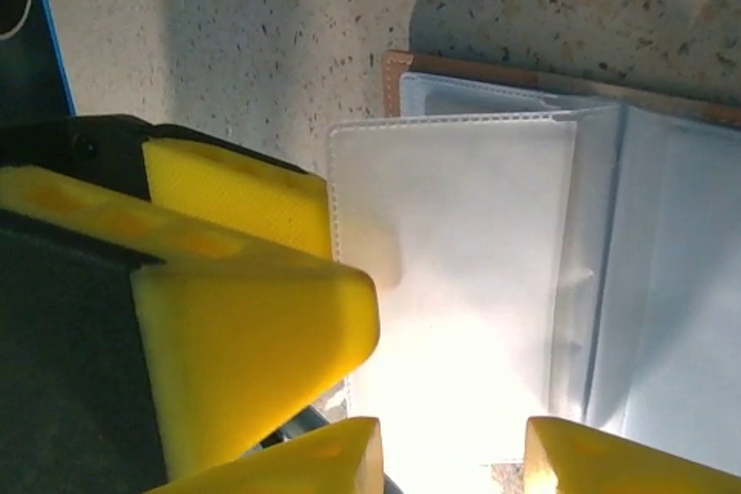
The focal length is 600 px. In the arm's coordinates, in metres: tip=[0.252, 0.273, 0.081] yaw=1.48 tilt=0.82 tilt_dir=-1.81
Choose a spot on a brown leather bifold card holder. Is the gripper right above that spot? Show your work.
Brown leather bifold card holder: pixel (718, 279)
Going straight down, the gripper lands at: (657, 312)
Offset right in the picture ≈ 0.012 m
Offset up in the picture ≈ 0.012 m
Picture right, in the arm's axes = (cos(yaw), sin(yaw)) = (cos(1.48), sin(1.48)) = (0.091, 0.996)
Picture up, in the arm's axes = (-sin(yaw), cos(yaw)) = (-0.996, 0.091)
Move = offset right × picture right + offset up × picture up = 0.012 × (0.091, 0.996) + 0.012 × (-0.996, 0.091) = (-0.011, 0.013) m
Goal = tip + move = (0.252, 0.273) + (-0.011, 0.013) = (0.241, 0.286) m
Length of the move = √((-0.011)² + 0.013²) = 0.017 m
Lined up (within 0.02 m)? 0.017 < 0.02, so yes
